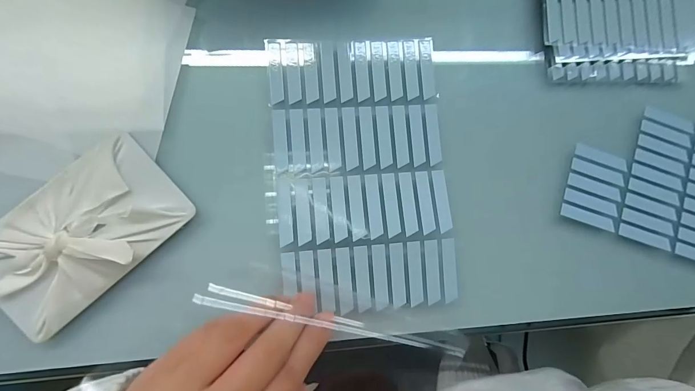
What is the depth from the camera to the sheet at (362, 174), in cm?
22.9
